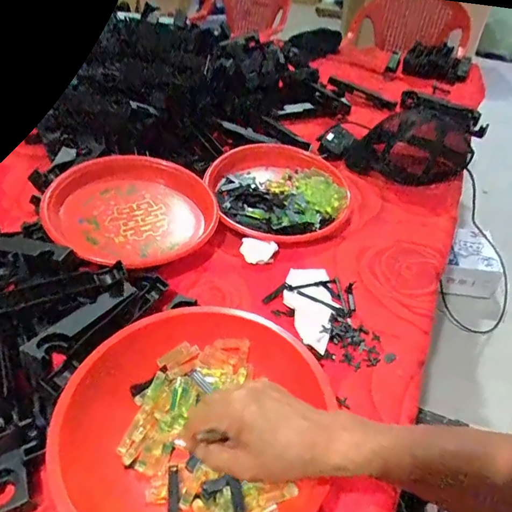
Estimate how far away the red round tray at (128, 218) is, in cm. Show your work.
Edge pixels: (39, 211), (219, 212)
Real size ≈ 28.0 cm
Size in the image = sqrt((219 - 39)^2 + (212 - 211)^2) = 180 px
Focal length ≈ 420 px
Distance = focal length * real size / size in the image = 420 * 28.0 / 180 = 65.3 cm
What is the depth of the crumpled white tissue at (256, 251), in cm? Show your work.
Edge pixels: (239, 250), (278, 250)
Real size ≈ 6.1 cm
Size in the image = 278 - 239 = 39 px
Distance = focal length * real size / size in the image = 420 * 6.1 / 39 = 65.7 cm
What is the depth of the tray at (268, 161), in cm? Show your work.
Edge pixels: (203, 177), (350, 212)
Real size ≈ 26.8 cm
Size in the image = sqrt((350 - 203)^2 + (212 - 177)^2) = 151 px
Distance = focal length * real size / size in the image = 420 * 26.8 / 151 = 74.5 cm
